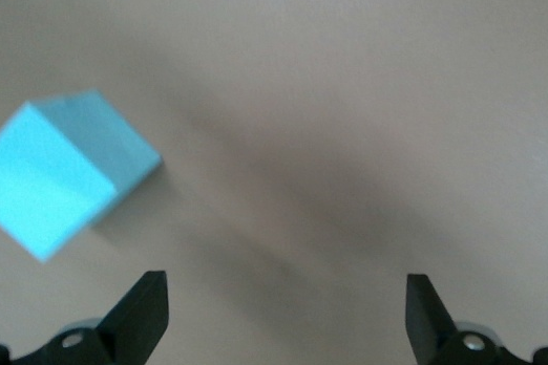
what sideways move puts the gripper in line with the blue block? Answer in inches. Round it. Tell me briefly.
Best guess: 4 in to the left.
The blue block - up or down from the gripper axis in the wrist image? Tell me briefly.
Shift up.
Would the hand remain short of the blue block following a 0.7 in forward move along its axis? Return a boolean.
true
